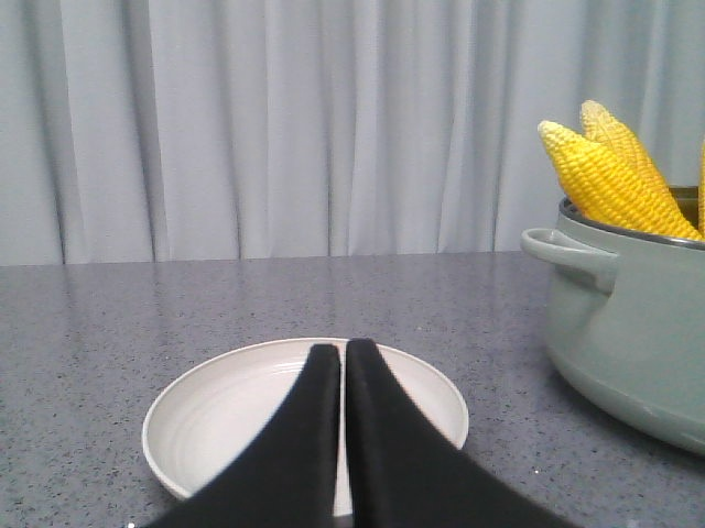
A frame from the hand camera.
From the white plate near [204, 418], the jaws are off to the right as seen in the photo.
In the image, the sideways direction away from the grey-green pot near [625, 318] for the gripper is left.
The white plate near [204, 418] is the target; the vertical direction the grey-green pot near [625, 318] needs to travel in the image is down.
